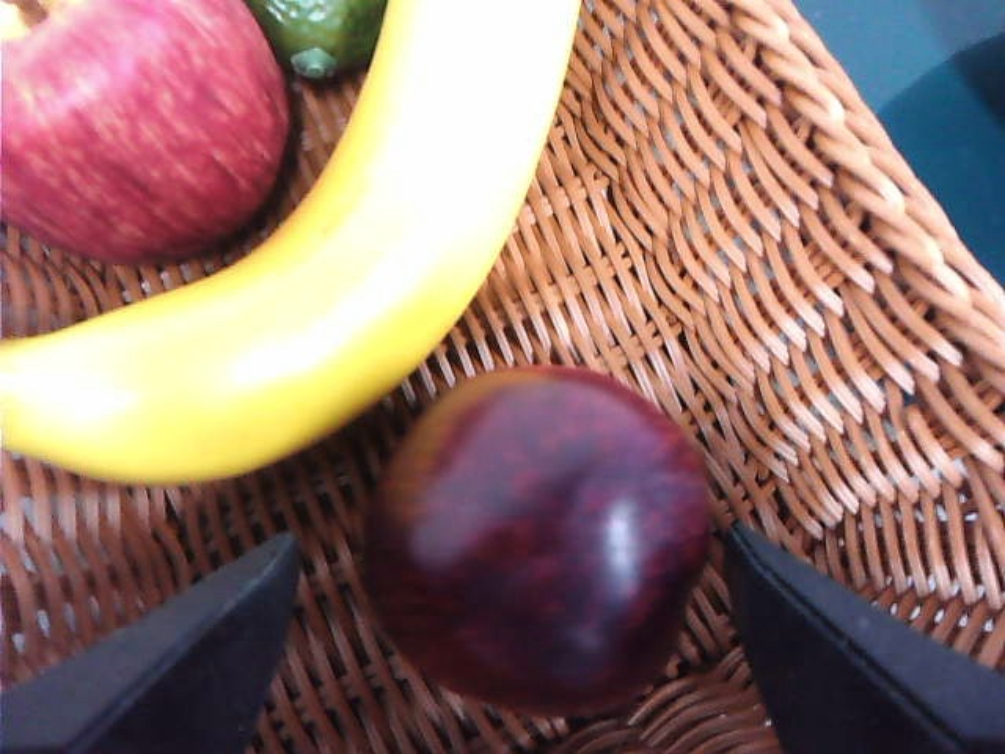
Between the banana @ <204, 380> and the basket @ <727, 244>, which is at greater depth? The basket
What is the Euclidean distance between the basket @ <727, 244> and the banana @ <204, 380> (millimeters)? 113 mm
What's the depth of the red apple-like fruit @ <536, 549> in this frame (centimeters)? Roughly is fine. 11 cm
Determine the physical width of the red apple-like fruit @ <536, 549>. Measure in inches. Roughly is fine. 2 in
